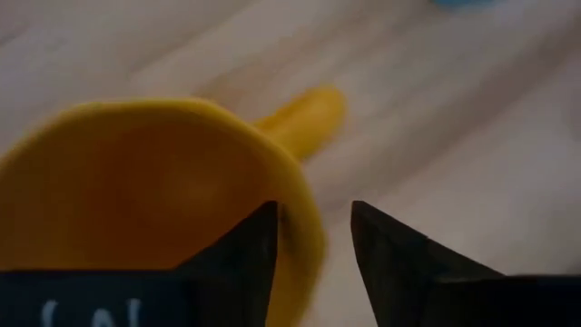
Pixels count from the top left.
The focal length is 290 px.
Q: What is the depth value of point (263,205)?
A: About 101 millimetres from the camera.
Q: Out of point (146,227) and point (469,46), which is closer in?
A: Point (146,227) is nearer the lens.
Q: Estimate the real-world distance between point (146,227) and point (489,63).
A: Looks like 237 millimetres.
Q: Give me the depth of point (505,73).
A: The depth is 201 millimetres.
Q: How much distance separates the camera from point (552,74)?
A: Looks like 210 millimetres.
